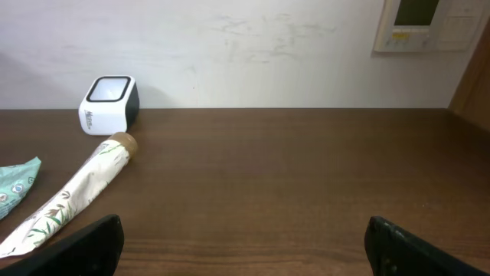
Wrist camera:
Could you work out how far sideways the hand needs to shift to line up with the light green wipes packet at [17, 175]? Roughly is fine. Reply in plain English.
I'd say 0.31 metres to the left.
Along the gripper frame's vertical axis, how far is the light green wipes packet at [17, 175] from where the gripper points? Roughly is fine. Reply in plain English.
Move the gripper 0.12 metres down.
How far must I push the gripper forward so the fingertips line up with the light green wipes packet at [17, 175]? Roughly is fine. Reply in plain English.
0.21 metres more.
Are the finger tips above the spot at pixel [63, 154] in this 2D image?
No.
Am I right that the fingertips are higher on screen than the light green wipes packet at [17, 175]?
No.
